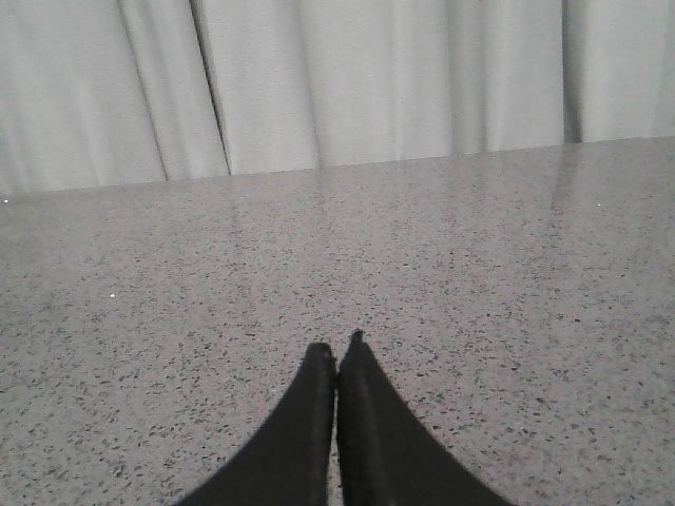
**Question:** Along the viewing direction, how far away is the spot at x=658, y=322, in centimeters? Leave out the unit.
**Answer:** 28.1

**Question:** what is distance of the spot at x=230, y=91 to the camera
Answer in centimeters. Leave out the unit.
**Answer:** 56.0

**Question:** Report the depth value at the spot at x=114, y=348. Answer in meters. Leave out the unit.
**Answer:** 0.297

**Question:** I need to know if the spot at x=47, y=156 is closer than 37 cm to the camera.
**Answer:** nope

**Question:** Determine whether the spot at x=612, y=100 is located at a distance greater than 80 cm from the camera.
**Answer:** nope

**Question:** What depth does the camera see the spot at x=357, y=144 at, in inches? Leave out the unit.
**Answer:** 24.0

